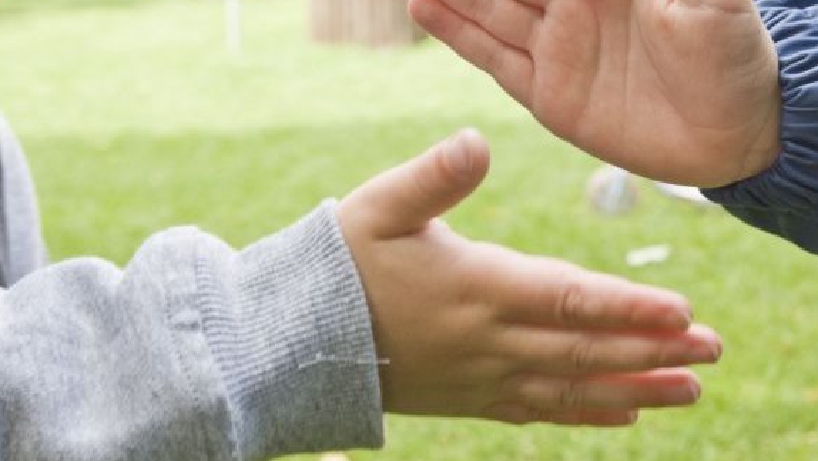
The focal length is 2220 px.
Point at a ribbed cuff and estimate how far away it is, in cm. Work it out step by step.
Position in the image: (294, 344)
Edges: (282, 231), (307, 451)
Apparent size = √((307 − 282)² + (451 − 231)²) = 221 px
Real size ≈ 6.8 cm
Depth = focal length × real size ÷ apparent size = 2220 × 6.8 ÷ 221 = 68.3 cm
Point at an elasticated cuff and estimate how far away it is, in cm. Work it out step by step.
Position in the image: (800, 122)
Edges: (784, 210), (815, 17)
Apparent size = √((815 − 784)² + (210 − 17)²) = 195 px
Real size ≈ 6.7 cm
Depth = focal length × real size ÷ apparent size = 2220 × 6.7 ÷ 195 = 76.3 cm
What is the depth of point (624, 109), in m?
0.779
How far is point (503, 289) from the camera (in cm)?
69.8
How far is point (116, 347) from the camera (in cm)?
66.7
